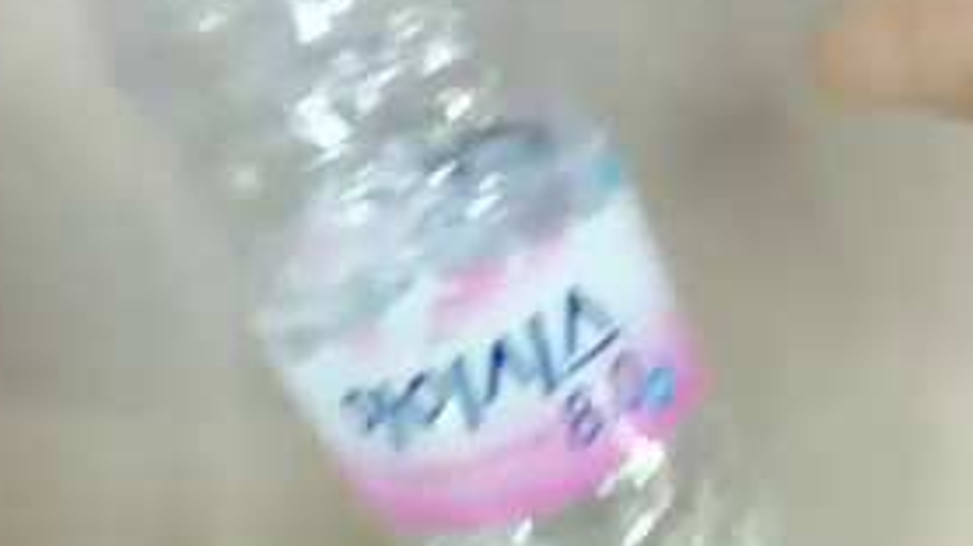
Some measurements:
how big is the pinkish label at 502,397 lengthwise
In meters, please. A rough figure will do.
around 0.04 m
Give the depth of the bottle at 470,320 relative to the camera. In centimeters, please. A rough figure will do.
around 14 cm
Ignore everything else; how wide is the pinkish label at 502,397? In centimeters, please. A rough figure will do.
around 3 cm
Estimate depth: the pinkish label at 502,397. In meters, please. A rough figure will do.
around 0.14 m
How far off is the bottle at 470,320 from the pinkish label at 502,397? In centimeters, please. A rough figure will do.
around 1 cm
